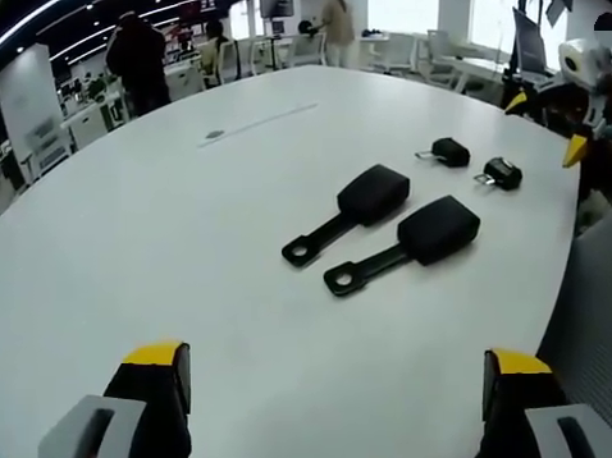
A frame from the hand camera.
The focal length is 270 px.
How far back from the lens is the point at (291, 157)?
That's 38.9 centimeters.
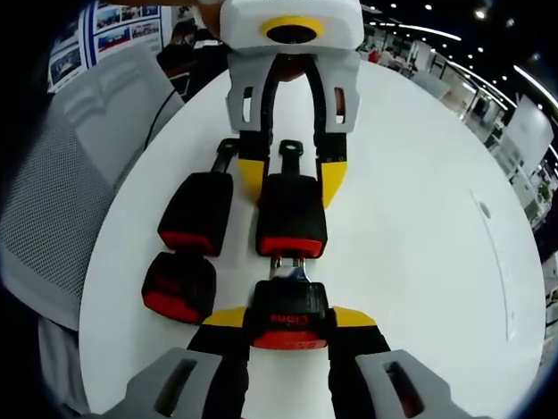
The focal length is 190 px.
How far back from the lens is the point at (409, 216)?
That's 18.5 centimeters.
